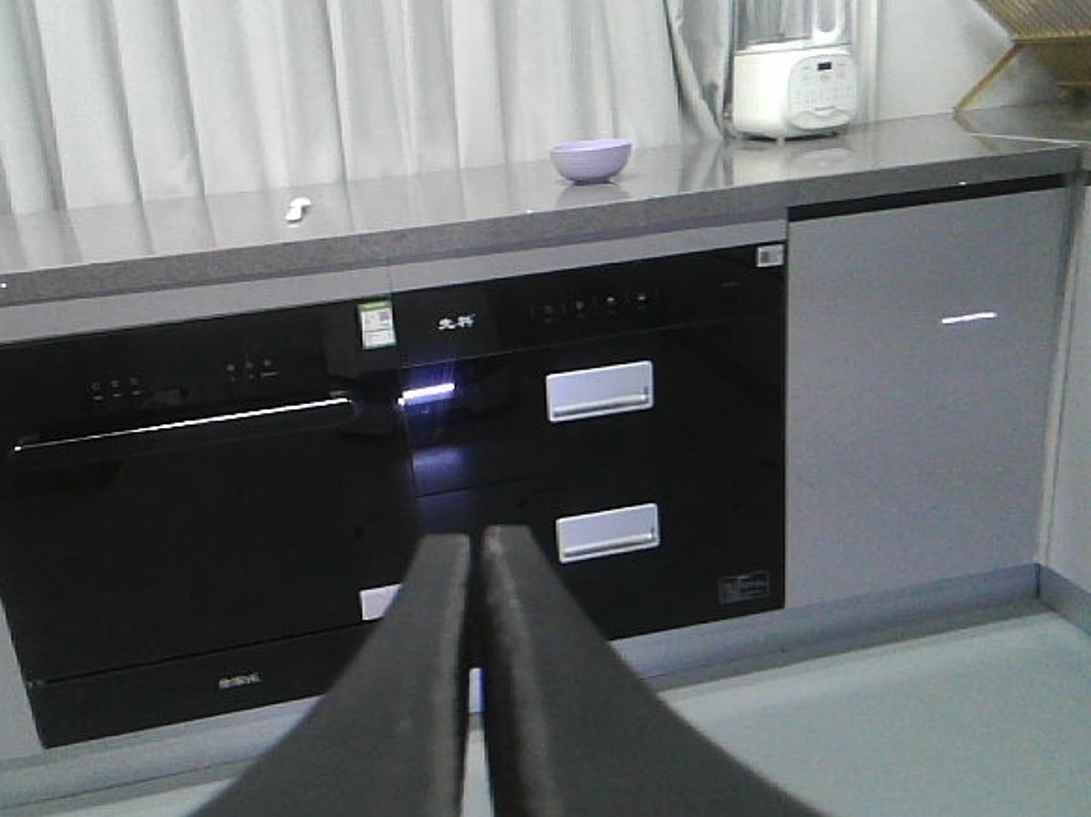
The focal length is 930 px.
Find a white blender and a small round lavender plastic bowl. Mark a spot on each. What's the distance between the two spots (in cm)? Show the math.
White blender: at (793, 40), depth ≈ 178.0 cm
Small round lavender plastic bowl: at (584, 162), depth ≈ 143.8 cm
Offset across the image ≈ 53.0 cm
Depth offset = 178.0 - 143.8 = 34.2 cm
Distance = √(offset across the image² + depth offset²) = √(53.0² + 34.2²) = 63.1 cm
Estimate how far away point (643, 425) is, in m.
1.41
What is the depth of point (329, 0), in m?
1.73
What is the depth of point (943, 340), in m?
1.46
